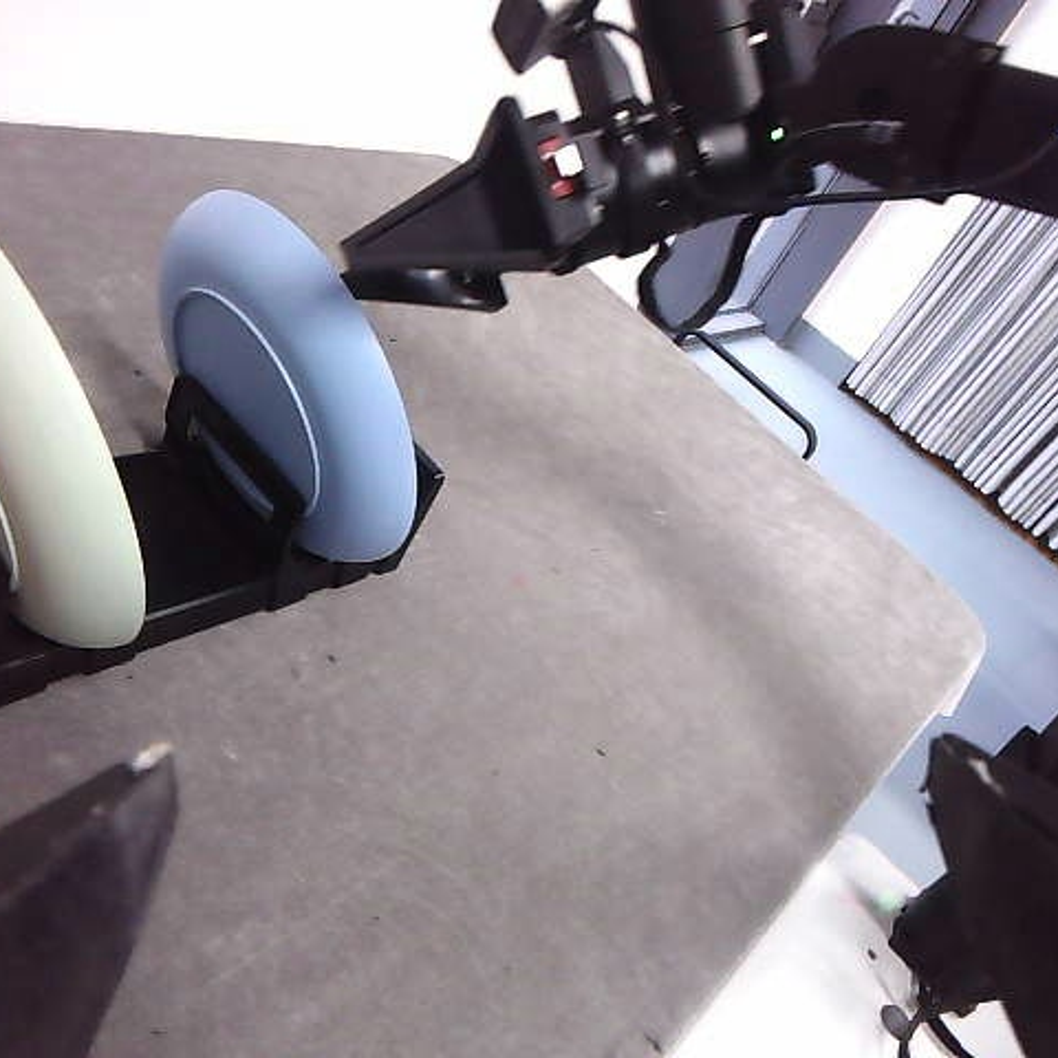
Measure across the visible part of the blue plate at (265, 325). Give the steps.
Actual size: about 18.4 cm
Edge pixels: (183, 215), (406, 535)
Size in the image = sqrt((406 - 183)^2 + (535 - 215)^2) = 390 px
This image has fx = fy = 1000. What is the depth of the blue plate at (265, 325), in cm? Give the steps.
Depth = focal length * actual size / size in the image = 1000 * 18.4 / 390 = 47.2 cm
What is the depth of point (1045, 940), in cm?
9.6
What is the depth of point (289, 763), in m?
0.479
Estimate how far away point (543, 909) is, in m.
0.490
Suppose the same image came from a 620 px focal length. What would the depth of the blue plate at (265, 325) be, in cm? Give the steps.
Depth = focal length * actual size / size in the image = 620 * 18.4 / 390 = 29.3 cm
